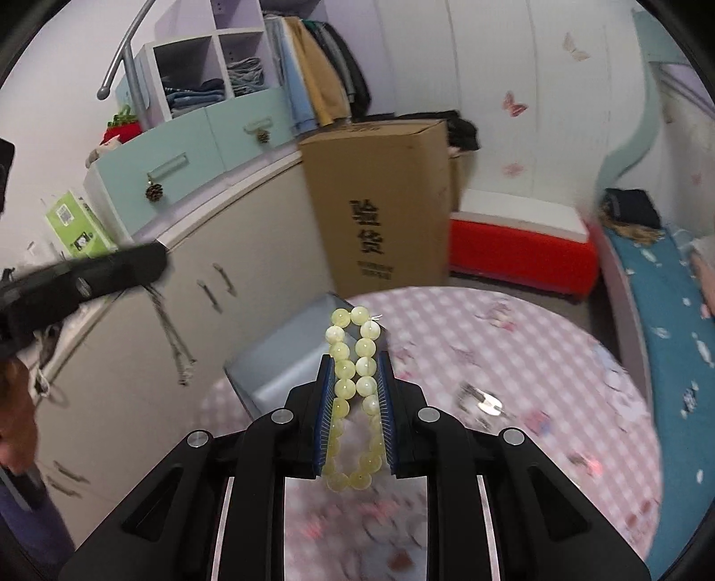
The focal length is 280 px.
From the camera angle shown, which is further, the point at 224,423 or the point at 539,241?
the point at 539,241

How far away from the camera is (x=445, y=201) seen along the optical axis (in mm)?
969

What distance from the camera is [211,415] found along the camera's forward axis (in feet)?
0.927

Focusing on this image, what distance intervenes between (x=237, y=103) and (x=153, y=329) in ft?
2.422

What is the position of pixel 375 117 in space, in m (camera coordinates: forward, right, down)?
(1.180, 0.116, -0.911)

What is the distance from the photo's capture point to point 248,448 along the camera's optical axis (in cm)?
6.3

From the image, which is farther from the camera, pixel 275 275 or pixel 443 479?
pixel 275 275

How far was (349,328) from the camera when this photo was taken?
0.142 m

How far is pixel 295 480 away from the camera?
21.8 centimetres

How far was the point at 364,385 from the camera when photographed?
11.7cm

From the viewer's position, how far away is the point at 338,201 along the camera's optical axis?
3.061 ft

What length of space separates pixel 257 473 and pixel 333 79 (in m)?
1.234

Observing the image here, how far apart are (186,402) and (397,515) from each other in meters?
0.736

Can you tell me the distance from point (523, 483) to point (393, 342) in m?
0.276

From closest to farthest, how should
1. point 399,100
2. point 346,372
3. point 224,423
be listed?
point 346,372, point 224,423, point 399,100

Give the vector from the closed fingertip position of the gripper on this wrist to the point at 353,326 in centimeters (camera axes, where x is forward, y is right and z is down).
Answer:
(1.5, -0.1, -2.2)

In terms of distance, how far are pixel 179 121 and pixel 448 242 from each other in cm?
112.3

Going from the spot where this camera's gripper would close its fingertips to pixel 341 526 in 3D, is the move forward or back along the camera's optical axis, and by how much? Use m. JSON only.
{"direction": "forward", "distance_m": 0.050}

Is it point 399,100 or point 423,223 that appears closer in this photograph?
point 423,223

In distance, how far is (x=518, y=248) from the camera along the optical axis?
1.060m

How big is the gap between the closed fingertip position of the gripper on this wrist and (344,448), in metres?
0.152

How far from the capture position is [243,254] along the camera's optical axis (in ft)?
2.590

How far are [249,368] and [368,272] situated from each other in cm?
89.3

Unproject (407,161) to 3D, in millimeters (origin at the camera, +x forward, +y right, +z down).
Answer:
(708, 155, -389)

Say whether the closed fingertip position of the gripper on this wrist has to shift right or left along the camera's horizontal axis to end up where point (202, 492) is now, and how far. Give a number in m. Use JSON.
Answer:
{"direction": "left", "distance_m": 0.040}

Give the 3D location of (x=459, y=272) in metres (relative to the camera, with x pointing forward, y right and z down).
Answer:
(1.397, 0.568, -0.134)

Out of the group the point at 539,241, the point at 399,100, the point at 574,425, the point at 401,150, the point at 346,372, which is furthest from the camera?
the point at 399,100
